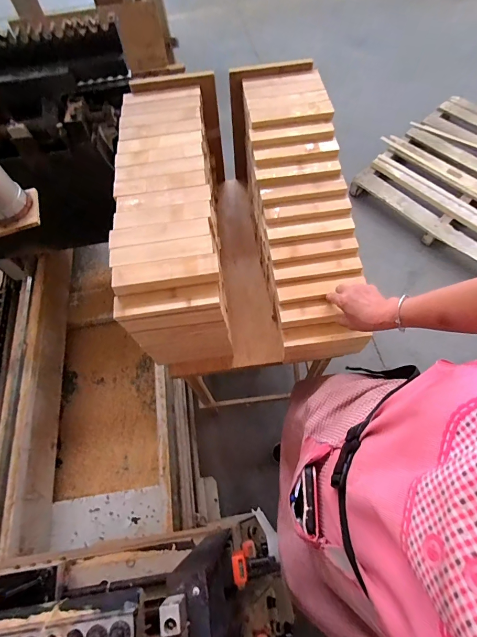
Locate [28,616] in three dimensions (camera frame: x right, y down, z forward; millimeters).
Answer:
(-328, 464, 517)

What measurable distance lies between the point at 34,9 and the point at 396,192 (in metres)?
1.840

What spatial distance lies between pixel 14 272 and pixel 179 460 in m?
1.093

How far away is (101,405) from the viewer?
56.36 inches

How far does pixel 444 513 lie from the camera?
19.8cm

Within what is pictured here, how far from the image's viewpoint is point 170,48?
1.875 m

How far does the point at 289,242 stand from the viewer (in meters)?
0.689

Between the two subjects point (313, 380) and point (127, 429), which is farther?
point (127, 429)

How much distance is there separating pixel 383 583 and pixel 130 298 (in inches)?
19.58

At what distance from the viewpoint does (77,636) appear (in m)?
0.467

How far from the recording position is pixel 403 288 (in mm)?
1535

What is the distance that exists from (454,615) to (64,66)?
1264 mm

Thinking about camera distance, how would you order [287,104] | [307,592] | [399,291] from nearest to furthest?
[307,592], [287,104], [399,291]

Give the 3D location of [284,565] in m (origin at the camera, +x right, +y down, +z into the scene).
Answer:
(0.091, 0.491, 0.658)

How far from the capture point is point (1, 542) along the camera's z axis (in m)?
1.023

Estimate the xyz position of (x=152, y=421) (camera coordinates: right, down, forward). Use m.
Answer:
(-0.358, 0.428, 1.385)

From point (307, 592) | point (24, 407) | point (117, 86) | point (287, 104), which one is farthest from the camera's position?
point (24, 407)

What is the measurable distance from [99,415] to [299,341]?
43.05 inches

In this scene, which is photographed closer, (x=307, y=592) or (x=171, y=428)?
(x=307, y=592)

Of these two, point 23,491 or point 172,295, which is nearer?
point 172,295

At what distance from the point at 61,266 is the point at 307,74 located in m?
1.330

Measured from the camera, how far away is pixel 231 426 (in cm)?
133.6

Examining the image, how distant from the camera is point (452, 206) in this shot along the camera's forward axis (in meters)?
1.624
